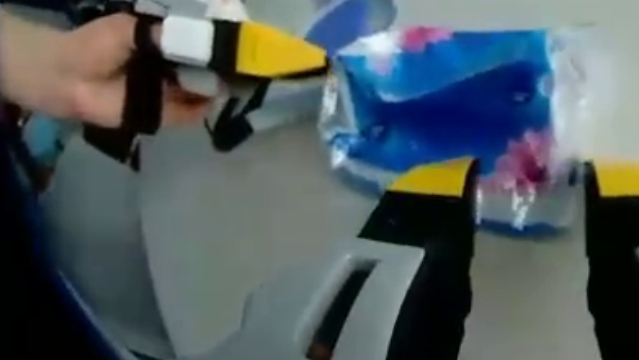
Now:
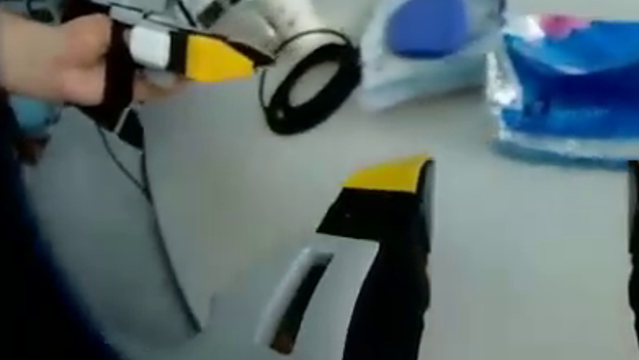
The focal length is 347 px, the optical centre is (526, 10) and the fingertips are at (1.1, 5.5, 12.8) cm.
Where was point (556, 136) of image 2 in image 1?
[386, 165]
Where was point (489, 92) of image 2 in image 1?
[322, 119]
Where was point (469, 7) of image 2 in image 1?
[367, 21]
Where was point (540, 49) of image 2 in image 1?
[380, 70]
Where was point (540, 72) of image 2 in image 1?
[367, 98]
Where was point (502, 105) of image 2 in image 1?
[334, 132]
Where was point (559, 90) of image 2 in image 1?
[397, 114]
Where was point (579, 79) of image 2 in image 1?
[409, 103]
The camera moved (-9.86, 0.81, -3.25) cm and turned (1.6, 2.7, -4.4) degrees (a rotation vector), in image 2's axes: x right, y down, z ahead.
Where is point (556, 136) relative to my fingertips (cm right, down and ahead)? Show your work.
Same point in image 1: (386, 165)
Lens distortion: too large to triangulate
Estimated depth ~ 17.4 cm
Right of the camera ~ 1.6 cm
Down from the camera ~ 6.6 cm
Offset = (right, down, depth) - fingertips = (1.6, 6.6, 17.4) - (1.1, 5.5, 12.8) = (0.5, 1.1, 4.6) cm
Between the fingers? no
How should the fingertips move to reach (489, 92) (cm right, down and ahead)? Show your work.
Same point in image 1: (322, 119)
Lens distortion: too large to triangulate
Estimated depth ~ 18.3 cm
Right of the camera = (x - centre x) * depth / focal length = (489 - 526) * 18.3 / 347 = -2.0 cm
Down from the camera = (y - centre y) * depth / focal length = (92 - 10) * 18.3 / 347 = 4.3 cm
Offset = (right, down, depth) - fingertips = (-2.0, 4.3, 18.3) - (1.1, 5.5, 12.8) = (-3.1, -1.2, 5.5) cm
Between the fingers? no
